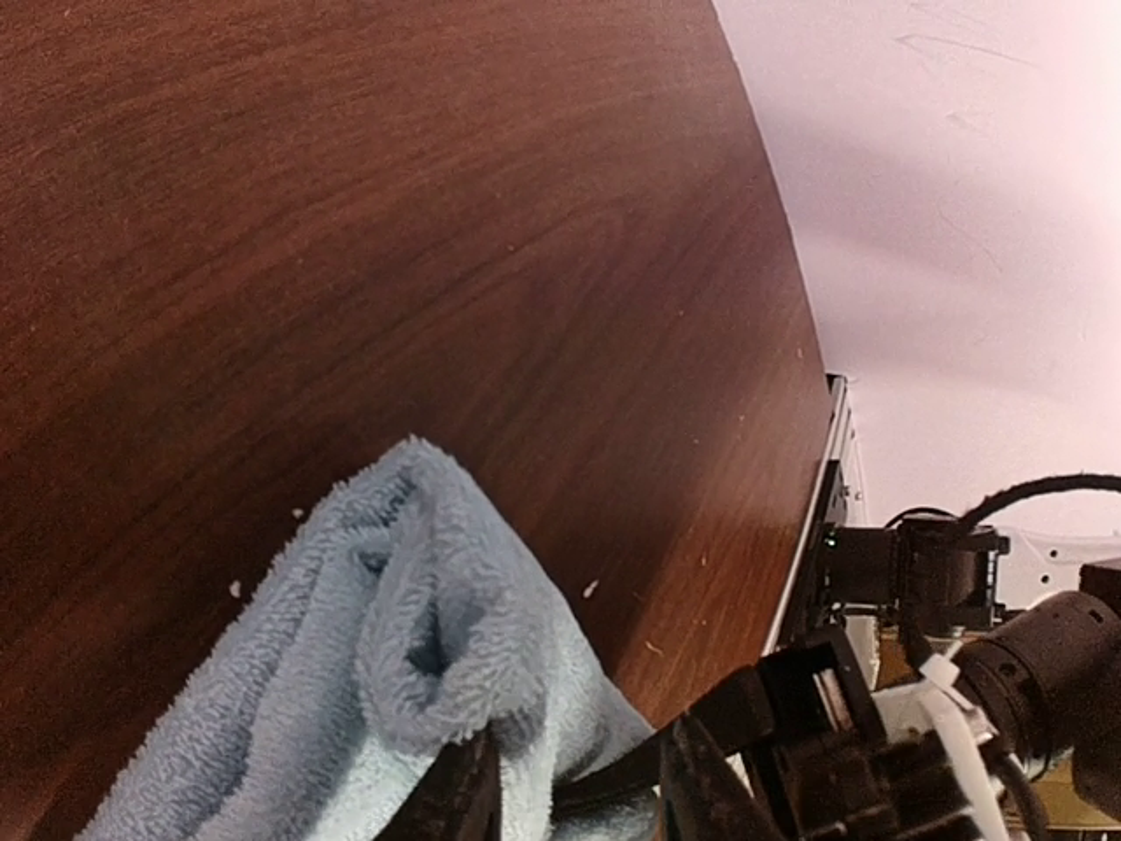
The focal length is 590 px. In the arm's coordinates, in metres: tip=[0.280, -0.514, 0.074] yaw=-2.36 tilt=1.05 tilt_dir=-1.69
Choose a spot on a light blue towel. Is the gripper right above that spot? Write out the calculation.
Light blue towel: pixel (407, 626)
Going straight down, the gripper lands at: (536, 731)
Error right in the image ≈ -0.015 m
Error up in the image ≈ 0.019 m
Image right, in the arm's axes = (cos(yaw), sin(yaw)) = (cos(-2.36), sin(-2.36)) = (-0.710, -0.704)
Image up, in the arm's axes = (-sin(yaw), cos(yaw)) = (0.704, -0.710)
Move = error right × image right + error up × image up = -0.015 × (-0.710, -0.704) + 0.019 × (0.704, -0.710) = (0.024, -0.003) m
New position = tip + move = (0.280, -0.514) + (0.024, -0.003) = (0.304, -0.517) m
Length of the move = √(0.024² + (-0.003)²) = 0.024 m
Lined up (within 0.02 m)? 0.024 ≥ 0.02, so no
